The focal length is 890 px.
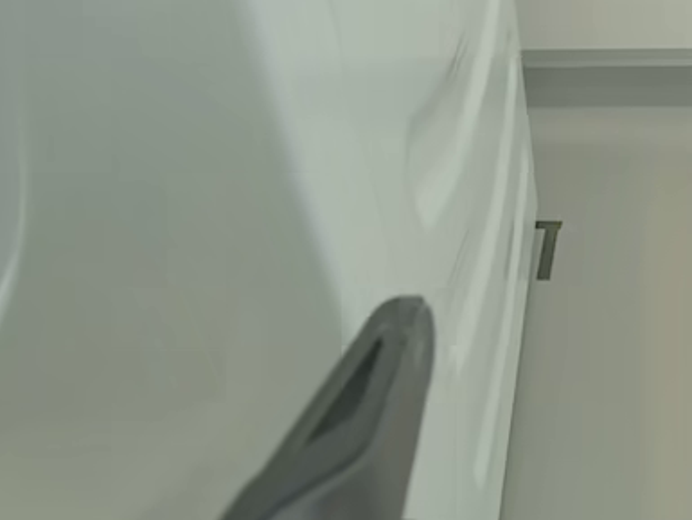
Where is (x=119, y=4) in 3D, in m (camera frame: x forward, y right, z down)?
(0.229, -0.052, -0.061)

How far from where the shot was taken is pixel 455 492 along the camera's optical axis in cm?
42.5

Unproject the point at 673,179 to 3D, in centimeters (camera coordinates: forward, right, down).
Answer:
(78.1, 29.9, -7.5)

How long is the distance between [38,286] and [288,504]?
0.24m

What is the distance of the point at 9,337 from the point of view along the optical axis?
32.0cm

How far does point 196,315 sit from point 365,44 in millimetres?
104

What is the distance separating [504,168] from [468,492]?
0.23 meters

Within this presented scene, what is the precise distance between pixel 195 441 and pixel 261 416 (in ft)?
0.10

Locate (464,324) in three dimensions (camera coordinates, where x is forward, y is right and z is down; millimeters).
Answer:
(458, 61, 34)

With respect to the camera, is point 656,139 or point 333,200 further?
point 656,139

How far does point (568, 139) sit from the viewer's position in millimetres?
862

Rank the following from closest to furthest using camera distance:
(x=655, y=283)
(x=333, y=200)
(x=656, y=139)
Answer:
(x=333, y=200), (x=655, y=283), (x=656, y=139)

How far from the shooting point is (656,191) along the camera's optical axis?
0.77 m

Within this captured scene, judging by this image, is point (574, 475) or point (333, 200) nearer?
point (333, 200)

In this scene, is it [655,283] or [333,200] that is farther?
[655,283]

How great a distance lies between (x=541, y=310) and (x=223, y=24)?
50.6 centimetres

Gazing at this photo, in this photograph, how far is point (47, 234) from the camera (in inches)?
11.25

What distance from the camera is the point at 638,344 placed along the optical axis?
63.6 cm

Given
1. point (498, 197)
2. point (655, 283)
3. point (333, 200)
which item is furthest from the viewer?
point (655, 283)

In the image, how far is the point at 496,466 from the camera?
53.7cm

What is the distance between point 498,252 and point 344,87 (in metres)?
0.29

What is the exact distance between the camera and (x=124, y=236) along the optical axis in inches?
11.03

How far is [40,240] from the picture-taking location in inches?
11.31
